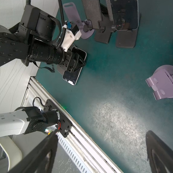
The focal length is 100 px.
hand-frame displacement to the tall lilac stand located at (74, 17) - Left 9.8 cm, up 10.7 cm and forward 37.2 cm
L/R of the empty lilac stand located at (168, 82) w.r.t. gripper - Right
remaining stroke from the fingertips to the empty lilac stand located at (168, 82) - 11.9 cm
